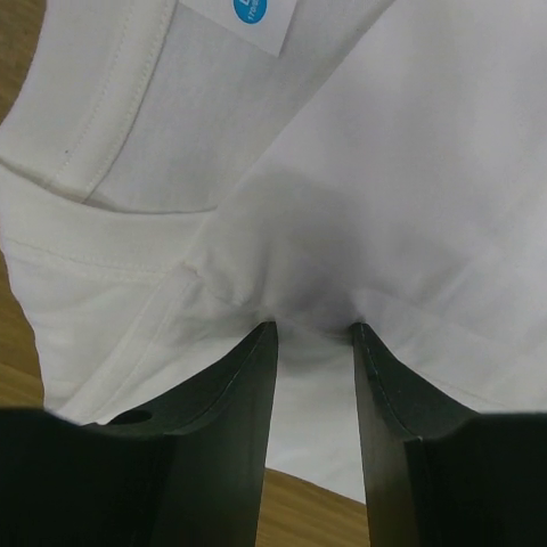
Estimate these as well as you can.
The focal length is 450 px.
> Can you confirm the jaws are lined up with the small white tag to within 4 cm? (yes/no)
No.
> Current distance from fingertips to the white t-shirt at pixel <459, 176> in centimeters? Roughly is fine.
7
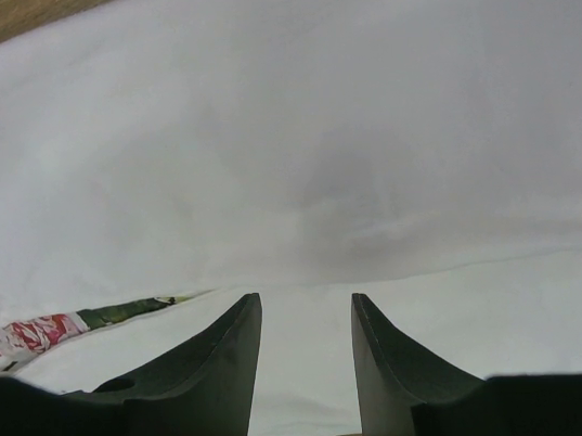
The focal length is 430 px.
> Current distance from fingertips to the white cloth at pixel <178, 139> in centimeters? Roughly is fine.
9
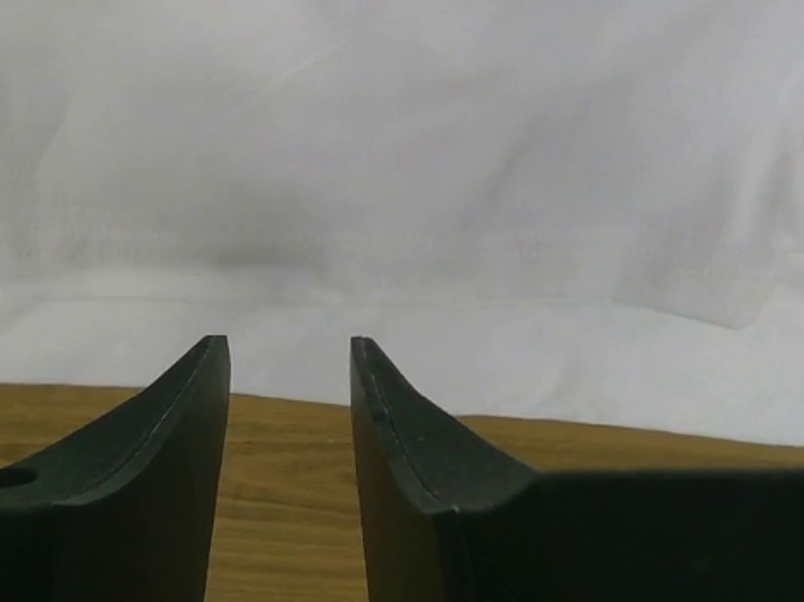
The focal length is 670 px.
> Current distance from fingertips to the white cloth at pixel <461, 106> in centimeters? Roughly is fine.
7
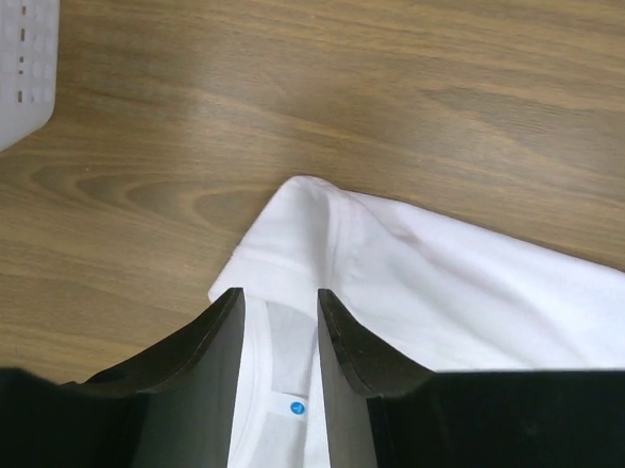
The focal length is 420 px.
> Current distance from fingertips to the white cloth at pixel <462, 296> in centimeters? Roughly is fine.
12
